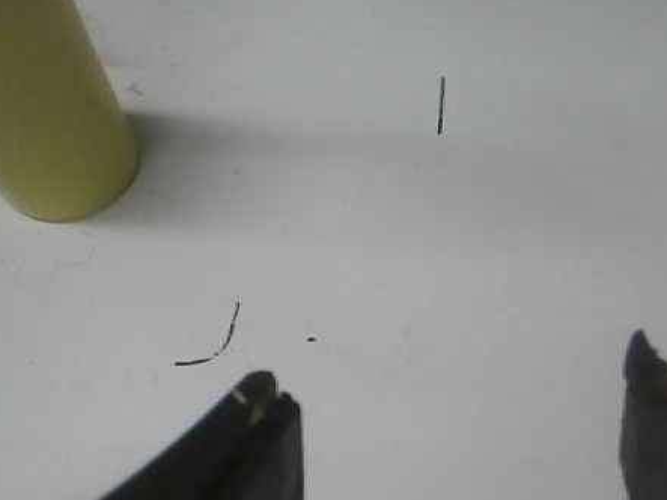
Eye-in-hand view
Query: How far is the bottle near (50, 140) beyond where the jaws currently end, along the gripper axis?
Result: 7.4 in.
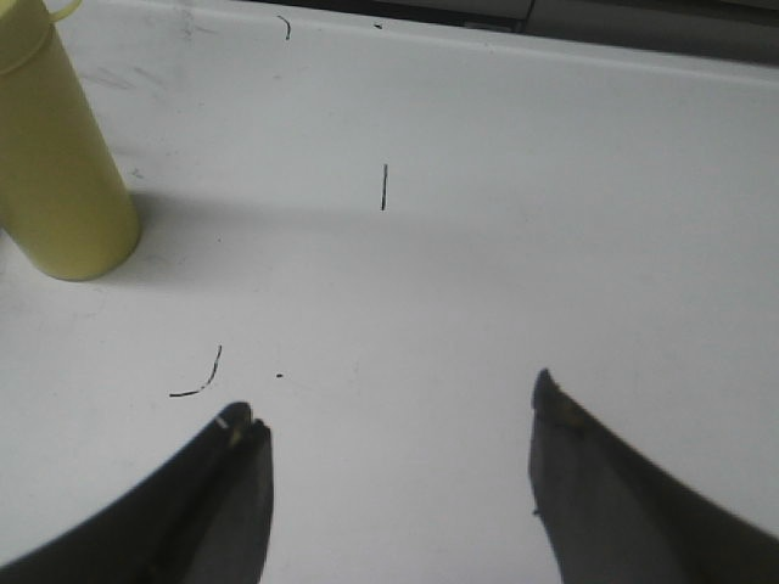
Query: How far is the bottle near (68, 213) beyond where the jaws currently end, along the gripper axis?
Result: 7.4 in.
